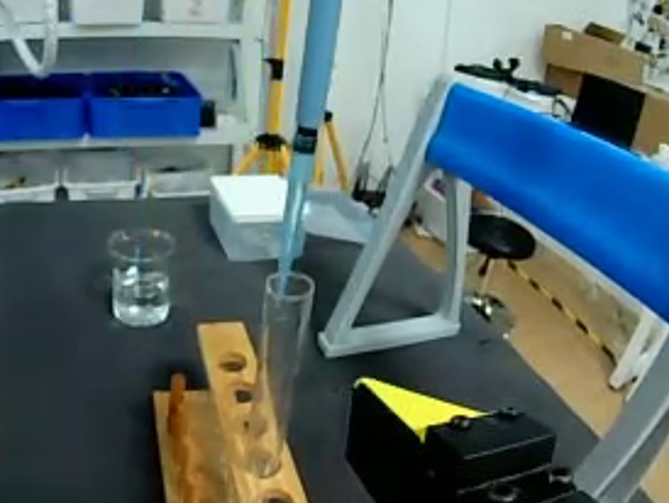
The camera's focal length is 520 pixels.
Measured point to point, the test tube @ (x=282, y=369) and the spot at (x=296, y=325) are 1.0 inches apart.
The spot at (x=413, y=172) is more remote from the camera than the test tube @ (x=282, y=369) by 8.2 inches.
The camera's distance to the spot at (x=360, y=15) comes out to 97.7 inches.
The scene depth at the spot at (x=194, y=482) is 12.3 inches.
